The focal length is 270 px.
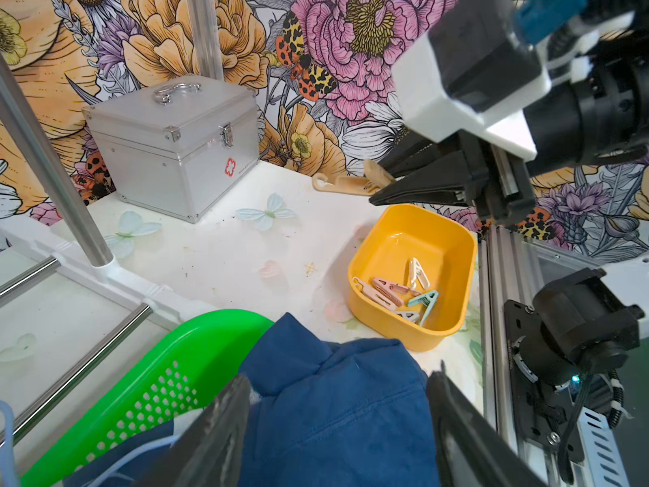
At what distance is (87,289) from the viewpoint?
406 mm

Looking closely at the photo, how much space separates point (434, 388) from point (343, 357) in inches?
5.36

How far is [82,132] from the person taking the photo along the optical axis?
19.50 inches

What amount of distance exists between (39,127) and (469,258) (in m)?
0.537

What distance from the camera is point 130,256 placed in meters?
0.455

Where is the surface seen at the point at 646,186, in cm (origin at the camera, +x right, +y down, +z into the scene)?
(58.0, -9.5, 44.9)

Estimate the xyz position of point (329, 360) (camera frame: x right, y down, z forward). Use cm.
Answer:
(0.5, 8.7, 22.0)

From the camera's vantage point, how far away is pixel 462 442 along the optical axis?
7.4cm

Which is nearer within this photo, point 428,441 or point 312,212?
point 428,441

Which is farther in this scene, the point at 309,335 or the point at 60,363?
the point at 60,363

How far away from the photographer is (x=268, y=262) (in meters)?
0.472

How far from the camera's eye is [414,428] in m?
0.194

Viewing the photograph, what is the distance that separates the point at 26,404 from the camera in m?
0.309

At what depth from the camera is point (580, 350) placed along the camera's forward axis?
0.278m

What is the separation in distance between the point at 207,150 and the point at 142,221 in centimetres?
16.8

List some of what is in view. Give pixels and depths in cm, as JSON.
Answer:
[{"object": "navy cloth", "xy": [332, 414], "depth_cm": 18.8}, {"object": "yellow tray", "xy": [384, 328], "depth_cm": 37.4}]

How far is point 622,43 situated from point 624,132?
0.044 metres
